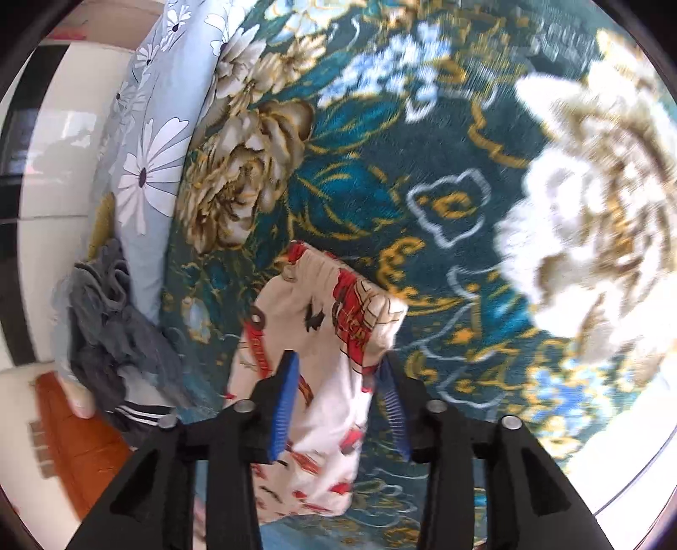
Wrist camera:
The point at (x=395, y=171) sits 16.8 centimetres from the camera.
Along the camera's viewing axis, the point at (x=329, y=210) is 19.8 centimetres out.
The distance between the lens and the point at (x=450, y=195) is 15.2 centimetres.
